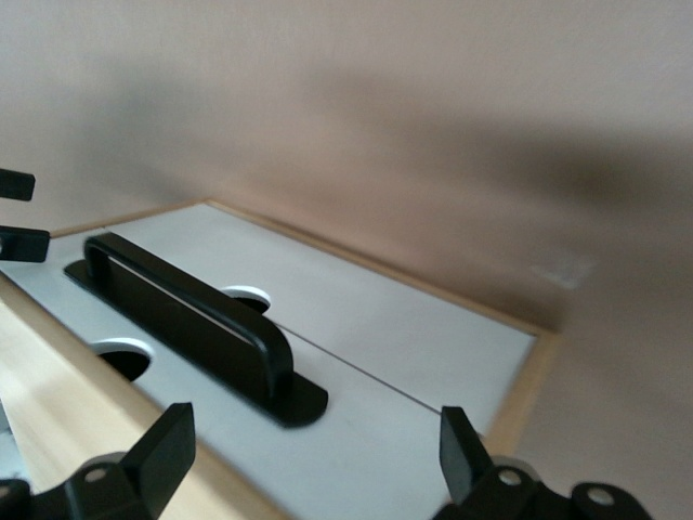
the handle at column 203, row 338 side relative to gripper (left/right): Left.
TCP to the handle at column 203, row 338 along tool axis: 0.07 meters.
